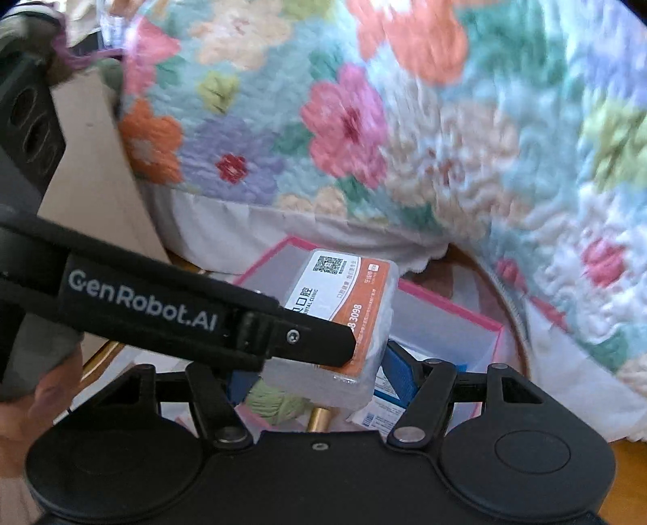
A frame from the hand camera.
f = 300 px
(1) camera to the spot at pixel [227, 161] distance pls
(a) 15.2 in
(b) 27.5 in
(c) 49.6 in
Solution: a
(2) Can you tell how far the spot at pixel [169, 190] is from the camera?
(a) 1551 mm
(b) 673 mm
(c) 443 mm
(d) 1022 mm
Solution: c
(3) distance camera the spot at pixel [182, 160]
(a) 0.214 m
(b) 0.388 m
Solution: b
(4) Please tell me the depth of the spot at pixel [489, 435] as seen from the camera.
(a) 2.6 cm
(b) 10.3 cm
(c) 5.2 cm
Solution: c
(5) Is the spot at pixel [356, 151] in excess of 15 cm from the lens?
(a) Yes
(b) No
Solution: a
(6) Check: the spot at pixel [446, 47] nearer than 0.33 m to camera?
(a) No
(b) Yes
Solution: b
